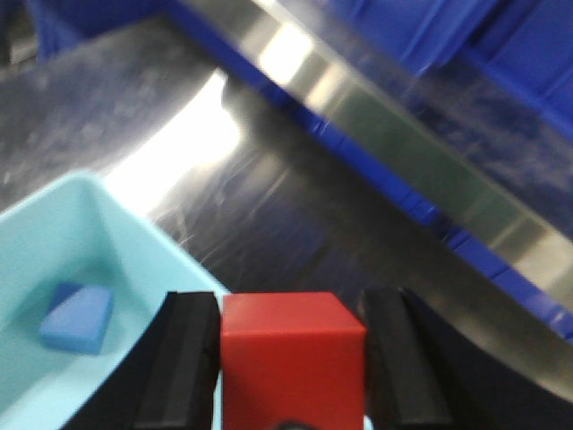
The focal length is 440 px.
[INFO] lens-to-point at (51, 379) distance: 29 centimeters
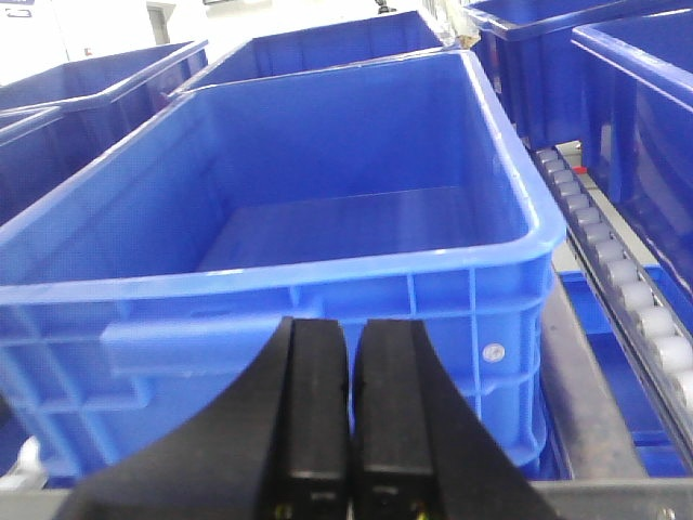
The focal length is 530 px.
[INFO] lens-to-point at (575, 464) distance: 29 centimeters
